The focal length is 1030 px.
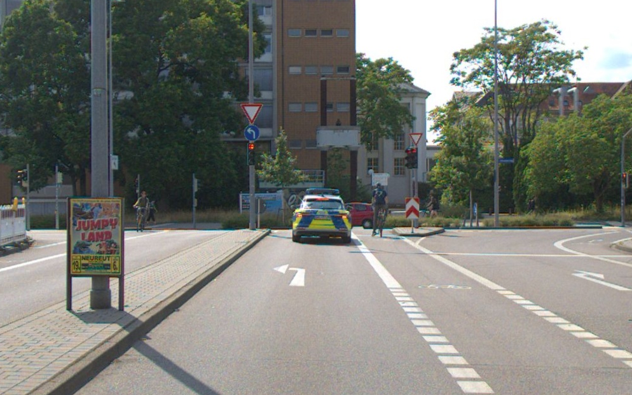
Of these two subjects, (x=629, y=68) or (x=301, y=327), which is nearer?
(x=301, y=327)

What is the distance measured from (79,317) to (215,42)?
6896 cm

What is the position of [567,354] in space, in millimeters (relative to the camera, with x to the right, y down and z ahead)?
(2563, 1524, 10436)

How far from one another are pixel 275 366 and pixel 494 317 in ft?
15.8

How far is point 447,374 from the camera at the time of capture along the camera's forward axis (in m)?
9.09

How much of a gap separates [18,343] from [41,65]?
232 ft

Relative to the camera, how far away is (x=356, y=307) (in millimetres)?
14242

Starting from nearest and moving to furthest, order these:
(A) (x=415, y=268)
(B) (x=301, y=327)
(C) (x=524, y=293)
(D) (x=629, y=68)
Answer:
1. (B) (x=301, y=327)
2. (C) (x=524, y=293)
3. (A) (x=415, y=268)
4. (D) (x=629, y=68)

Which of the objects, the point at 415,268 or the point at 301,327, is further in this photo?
the point at 415,268

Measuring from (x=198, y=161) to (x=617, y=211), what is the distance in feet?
102

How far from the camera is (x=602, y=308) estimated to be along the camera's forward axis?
14596 mm

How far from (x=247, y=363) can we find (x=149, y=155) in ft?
223

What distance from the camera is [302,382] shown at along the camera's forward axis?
8.61m

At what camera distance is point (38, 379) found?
7.87m

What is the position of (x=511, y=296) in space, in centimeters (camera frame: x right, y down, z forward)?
(304, 147, 1596)

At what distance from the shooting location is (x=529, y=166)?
234 ft

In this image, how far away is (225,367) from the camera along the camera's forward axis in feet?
30.3

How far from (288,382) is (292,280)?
9.52 metres

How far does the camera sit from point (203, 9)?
79.6 meters

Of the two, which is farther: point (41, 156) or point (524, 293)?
point (41, 156)

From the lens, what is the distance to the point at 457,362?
9781mm

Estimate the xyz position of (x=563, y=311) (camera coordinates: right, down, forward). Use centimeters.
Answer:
(339, 150, 1402)

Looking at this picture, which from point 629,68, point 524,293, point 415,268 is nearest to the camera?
point 524,293
